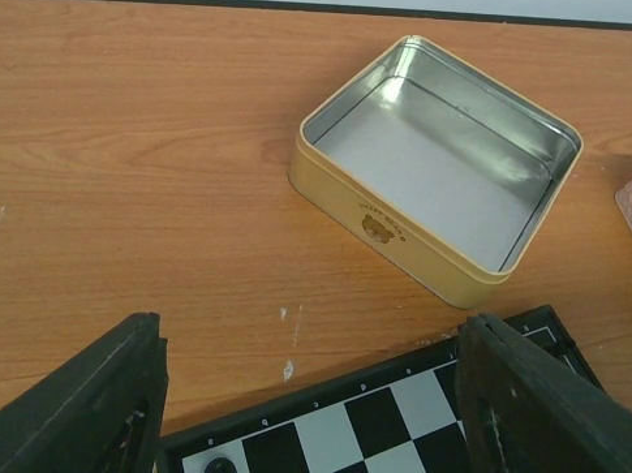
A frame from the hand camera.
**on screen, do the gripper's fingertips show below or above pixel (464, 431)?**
above

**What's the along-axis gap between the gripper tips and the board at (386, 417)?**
13.9 cm

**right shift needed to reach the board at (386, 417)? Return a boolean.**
true

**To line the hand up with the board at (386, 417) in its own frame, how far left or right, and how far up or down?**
4.5 cm to the right, 19.4 cm down

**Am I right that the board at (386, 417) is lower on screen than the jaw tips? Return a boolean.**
true

